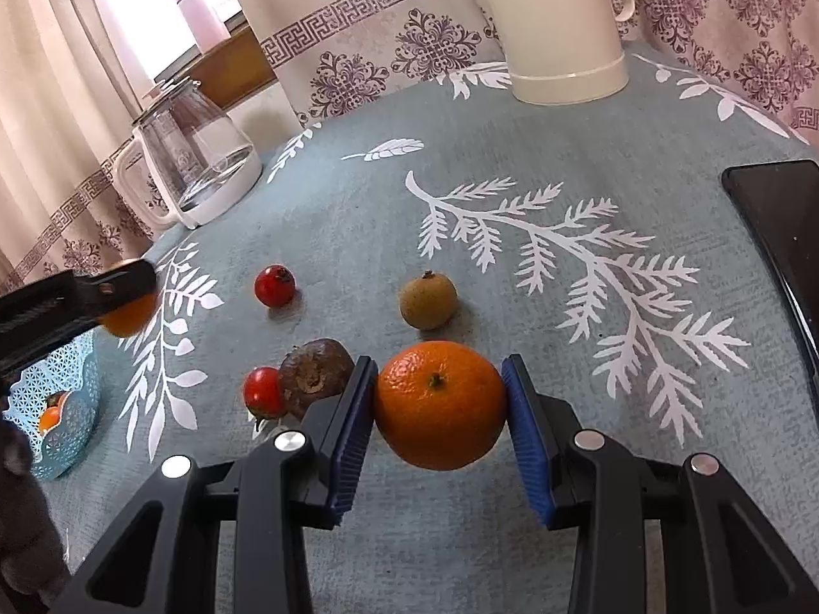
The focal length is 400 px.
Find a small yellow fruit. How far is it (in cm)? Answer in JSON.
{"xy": [427, 301], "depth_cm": 18.7}
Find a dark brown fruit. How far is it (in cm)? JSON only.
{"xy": [316, 370], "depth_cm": 17.4}
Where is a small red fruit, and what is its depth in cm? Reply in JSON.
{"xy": [274, 283], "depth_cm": 25.2}
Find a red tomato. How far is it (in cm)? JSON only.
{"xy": [263, 399], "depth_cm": 17.6}
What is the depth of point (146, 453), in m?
0.195
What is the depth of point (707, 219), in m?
0.177
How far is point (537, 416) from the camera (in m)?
0.085
